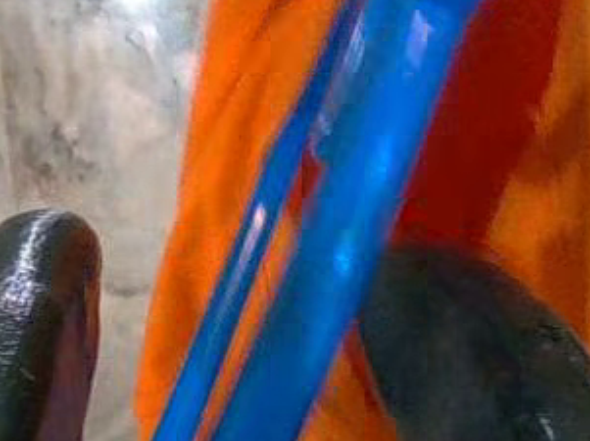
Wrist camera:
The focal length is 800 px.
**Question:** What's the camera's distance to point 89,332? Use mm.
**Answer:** It's 80 mm away.

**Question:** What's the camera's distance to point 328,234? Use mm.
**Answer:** It's 78 mm away.

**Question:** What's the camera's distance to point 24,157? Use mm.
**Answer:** It's 1231 mm away.

